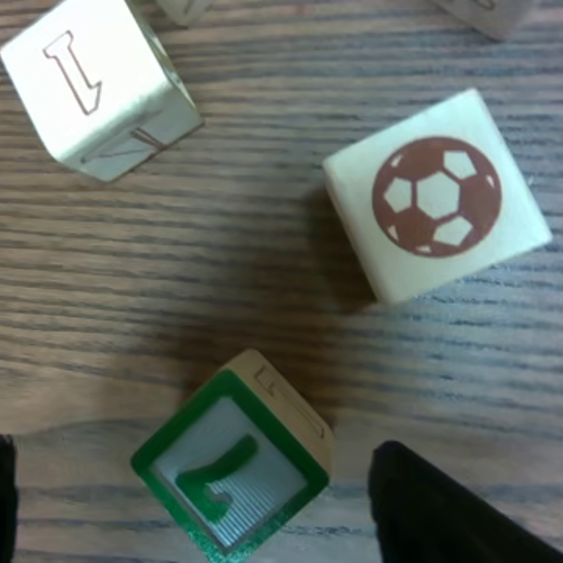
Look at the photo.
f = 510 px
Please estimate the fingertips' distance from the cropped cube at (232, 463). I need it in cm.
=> approx 0.5 cm
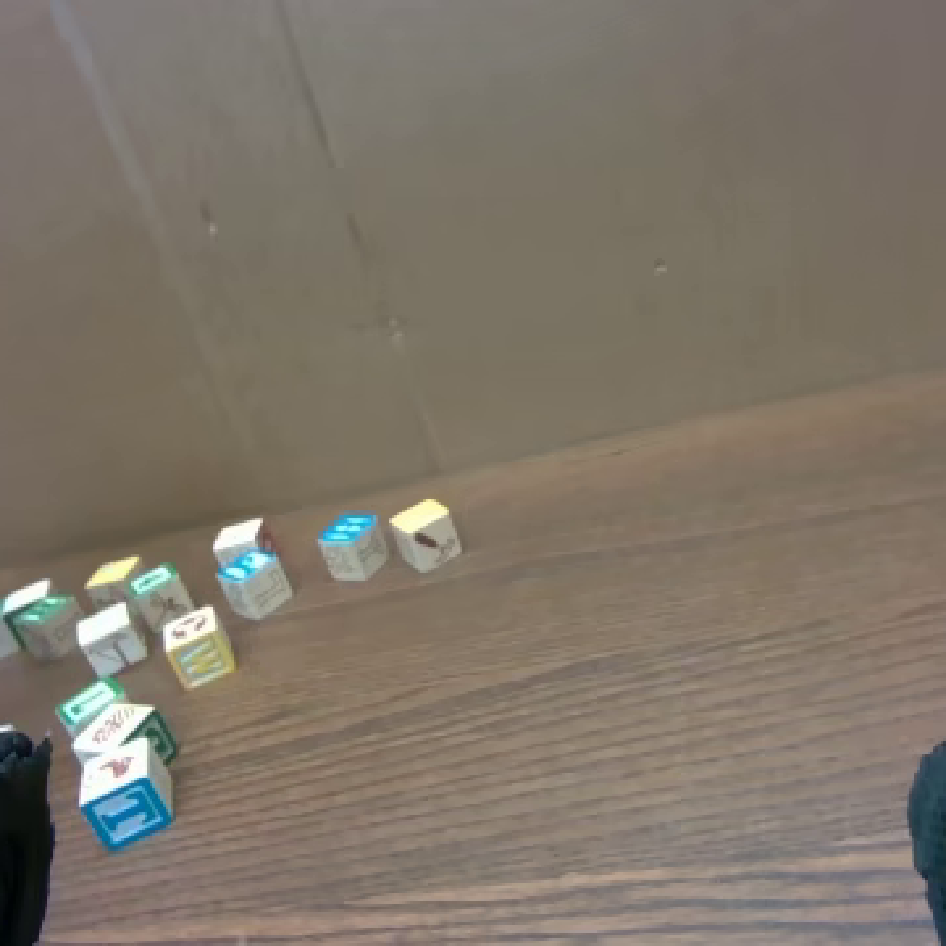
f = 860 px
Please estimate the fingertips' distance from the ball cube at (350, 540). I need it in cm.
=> approx 44.3 cm
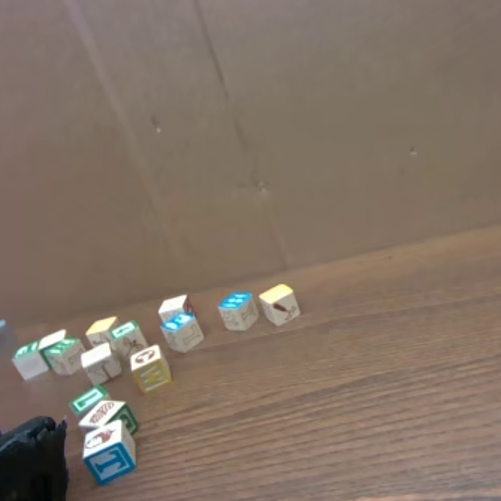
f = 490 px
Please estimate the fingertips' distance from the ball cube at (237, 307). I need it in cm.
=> approx 44.3 cm
